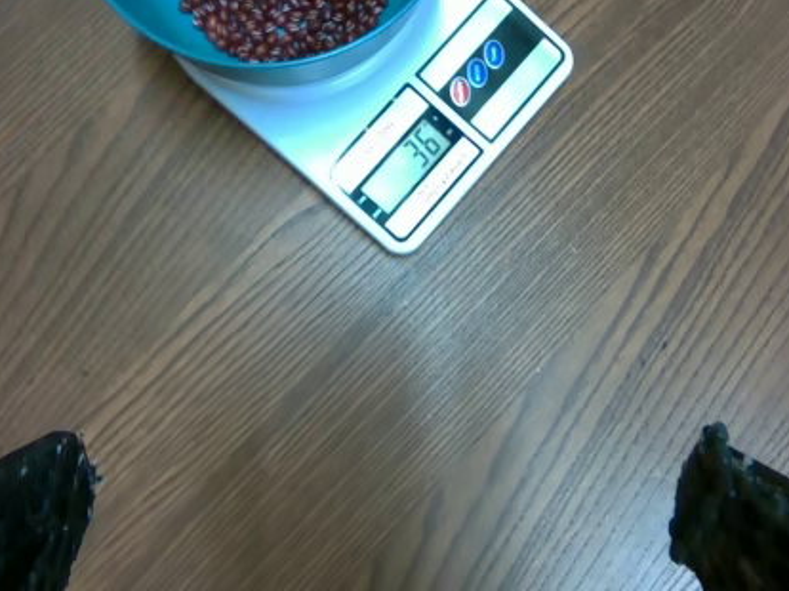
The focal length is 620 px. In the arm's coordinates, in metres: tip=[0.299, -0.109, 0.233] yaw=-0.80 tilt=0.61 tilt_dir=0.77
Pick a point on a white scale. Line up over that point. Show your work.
White scale: at (393, 132)
Going straight down, the gripper lands at: (387, 380)
Error right in the image ≈ 0.002 m
Error up in the image ≈ 0.131 m
Image right, in the arm's axes = (cos(yaw), sin(yaw)) = (cos(-0.80), sin(-0.80)) = (0.697, -0.717)
Image up, in the arm's axes = (-sin(yaw), cos(yaw)) = (0.717, 0.697)
Move = error right × image right + error up × image up = 0.002 × (0.697, -0.717) + 0.131 × (0.717, 0.697) = (0.095, 0.090) m
Target = tip + move = (0.299, -0.109) + (0.095, 0.090) = (0.394, -0.019) m
Length of the move = √(0.095² + 0.090²) = 0.131 m
Lined up before the move (within 0.02 m)? 0.131 ≥ 0.02, so no
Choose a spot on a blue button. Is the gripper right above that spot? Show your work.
Blue button: at (494, 50)
Going straight down, the gripper lands at: (387, 380)
Error right in the image ≈ 0.057 m
Error up in the image ≈ 0.179 m
Image right, in the arm's axes = (cos(yaw), sin(yaw)) = (cos(-0.80), sin(-0.80)) = (0.697, -0.717)
Image up, in the arm's axes = (-sin(yaw), cos(yaw)) = (0.717, 0.697)
Move = error right × image right + error up × image up = 0.057 × (0.697, -0.717) + 0.179 × (0.717, 0.697) = (0.168, 0.084) m
Target = tip + move = (0.299, -0.109) + (0.168, 0.084) = (0.467, -0.025) m
Length of the move = √(0.168² + 0.084²) = 0.188 m
Lined up (within 0.02 m)? 0.188 ≥ 0.02, so no
